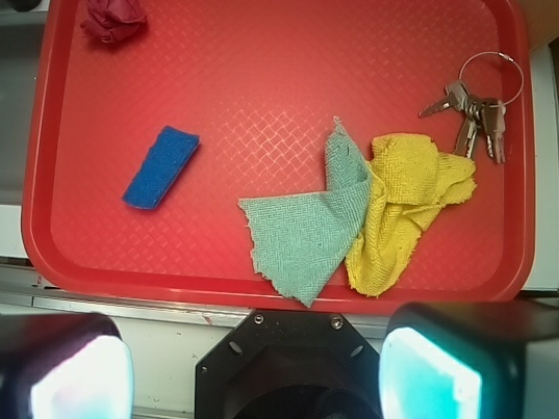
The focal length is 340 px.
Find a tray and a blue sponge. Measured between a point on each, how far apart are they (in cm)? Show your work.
Tray: pixel (271, 19), depth ≈ 28.5 cm
Blue sponge: pixel (161, 167), depth ≈ 25.9 cm
Difference in the image plane ≈ 15.5 cm
Depth difference = 28.5 − 25.9 = 2.6 cm
Distance = √(difference in the image plane² + depth difference²) = √(15.5² + 2.6²) = 15.7 cm
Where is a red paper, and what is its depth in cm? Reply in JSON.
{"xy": [112, 9], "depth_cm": 25.1}
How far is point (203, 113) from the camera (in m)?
0.281
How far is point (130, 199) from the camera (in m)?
0.260
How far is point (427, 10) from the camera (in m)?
0.282
